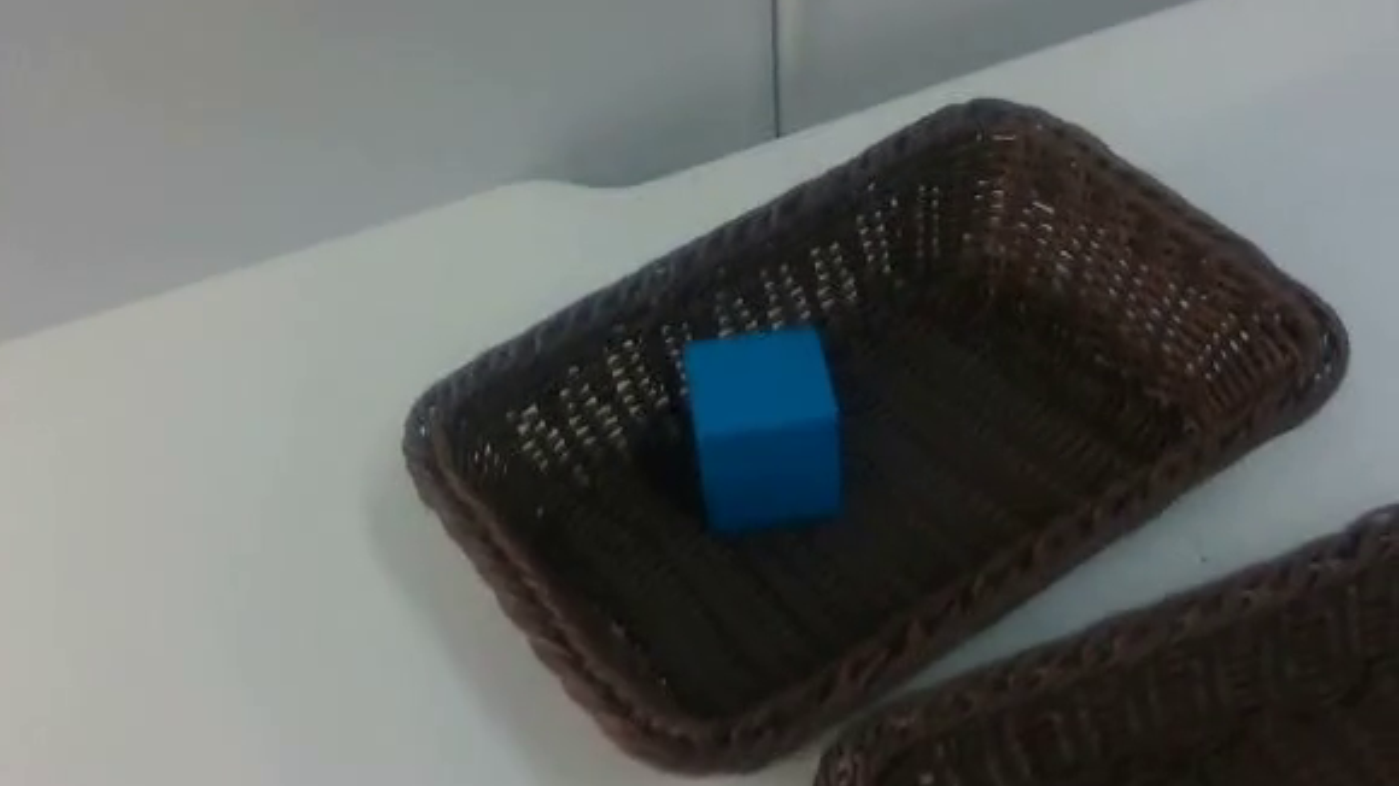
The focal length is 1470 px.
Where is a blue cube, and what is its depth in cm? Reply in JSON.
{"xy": [763, 399], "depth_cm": 50.7}
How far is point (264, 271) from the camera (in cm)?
67.1
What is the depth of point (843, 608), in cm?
51.4
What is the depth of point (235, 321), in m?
0.655
